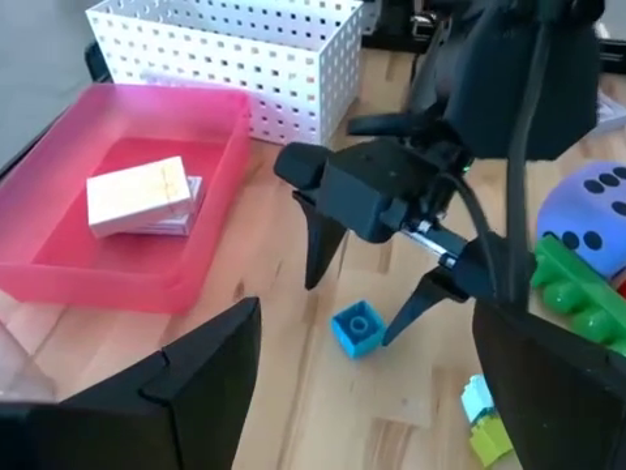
the purple die at (607,218) observed depth (centimeters) ... 32.0
the point at (612,219) observed depth (centimeters) ... 31.7
the point at (427,172) observed depth (centimeters) ... 24.3
the point at (238,260) observed depth (centimeters) ... 39.9
